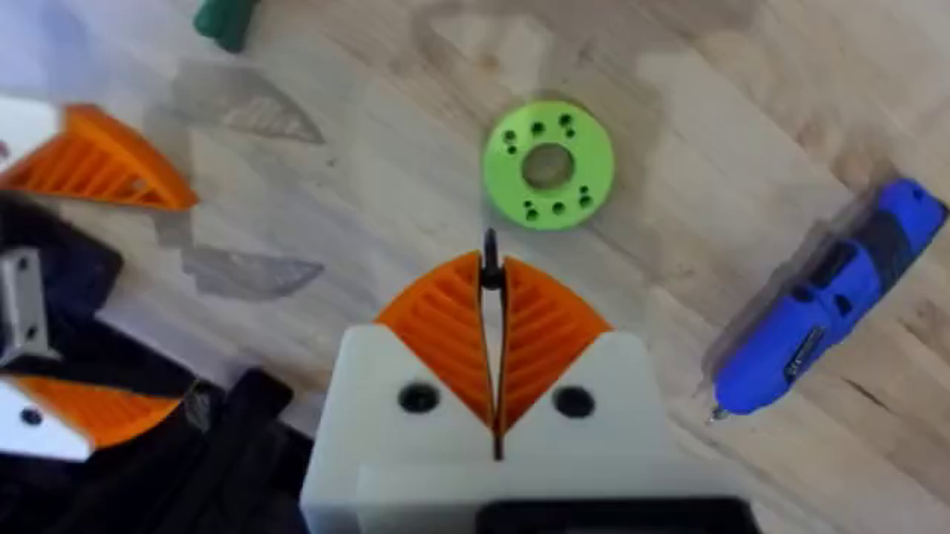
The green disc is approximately 0.088 metres in width.
